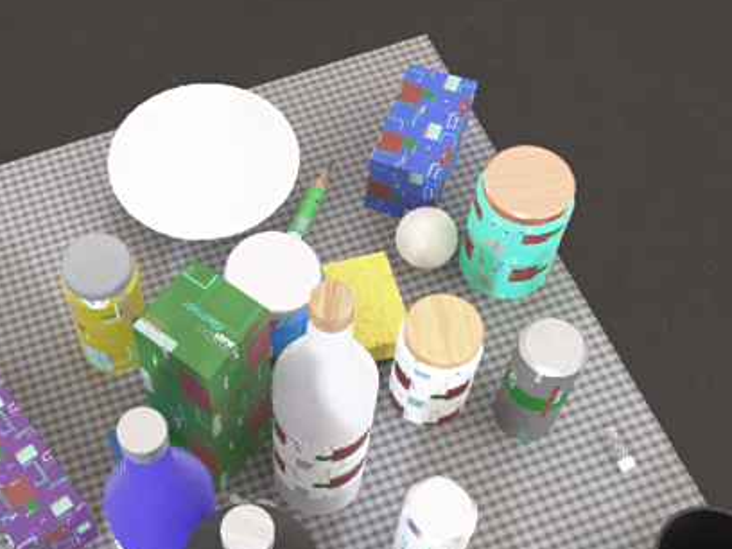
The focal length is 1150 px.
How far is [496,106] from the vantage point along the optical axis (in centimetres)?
215.5

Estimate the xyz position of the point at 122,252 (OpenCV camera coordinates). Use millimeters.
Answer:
(-196, -18, 920)

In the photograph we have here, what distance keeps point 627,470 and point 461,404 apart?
14.9 centimetres

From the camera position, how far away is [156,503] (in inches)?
28.84

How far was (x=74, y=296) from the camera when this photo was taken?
0.916 meters

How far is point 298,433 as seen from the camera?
83.4 centimetres

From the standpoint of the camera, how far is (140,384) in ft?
3.353

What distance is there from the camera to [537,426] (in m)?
0.991

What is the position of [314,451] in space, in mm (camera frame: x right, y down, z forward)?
(-38, 131, 852)

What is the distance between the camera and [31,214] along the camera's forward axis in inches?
43.59

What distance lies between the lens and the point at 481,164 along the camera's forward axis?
1.171 m

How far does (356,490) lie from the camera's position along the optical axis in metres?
0.972

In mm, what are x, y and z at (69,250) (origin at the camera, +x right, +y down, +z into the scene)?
(-241, -20, 918)
